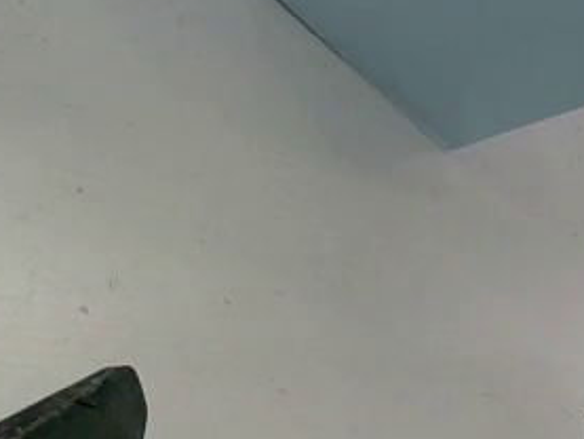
1. From where this photo was taken, how far away is the surface at (266, 414)?
The surface at (266, 414) sits 44.1 cm from the camera.
2. distance from camera to the surface at (321, 252)?
The camera sees the surface at (321, 252) at a depth of 49.6 cm.
3. How long would a straight line from the surface at (296, 169) to the surface at (532, 336) be?
As the crow flies, the surface at (296, 169) to the surface at (532, 336) is 26.1 cm.
